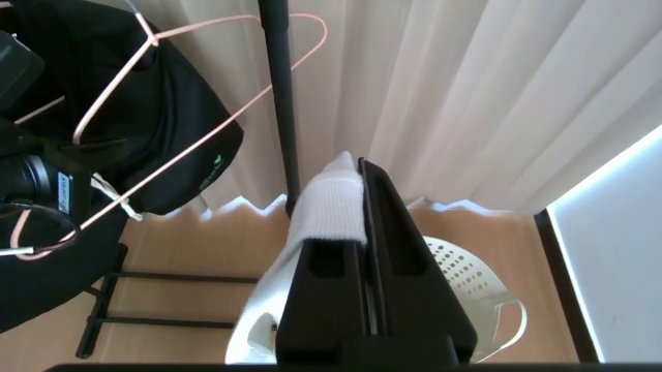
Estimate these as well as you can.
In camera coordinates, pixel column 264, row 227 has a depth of 140.5 centimeters.
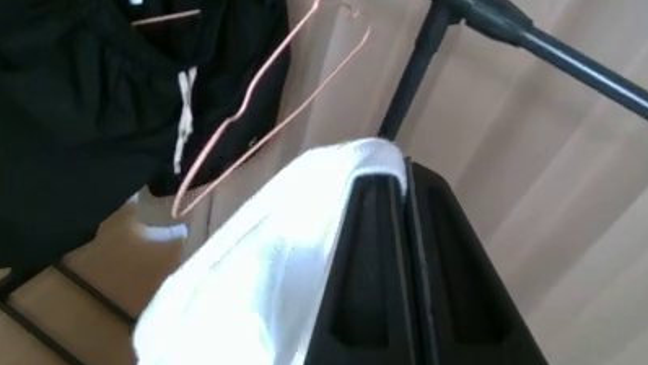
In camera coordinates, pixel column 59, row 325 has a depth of 136.9 centimeters.
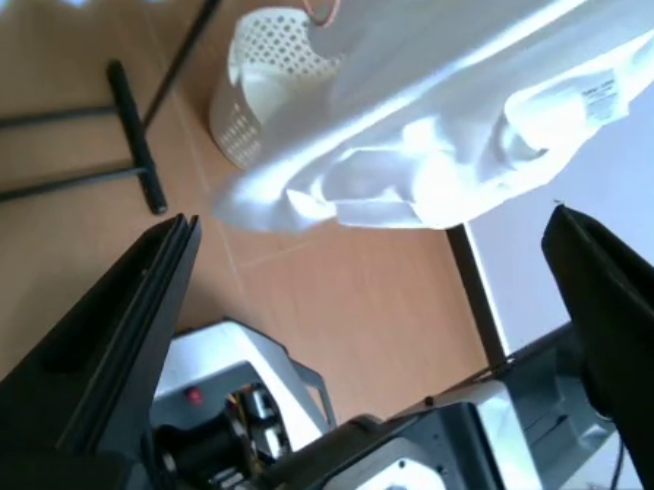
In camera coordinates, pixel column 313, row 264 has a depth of 144.3 centimeters.
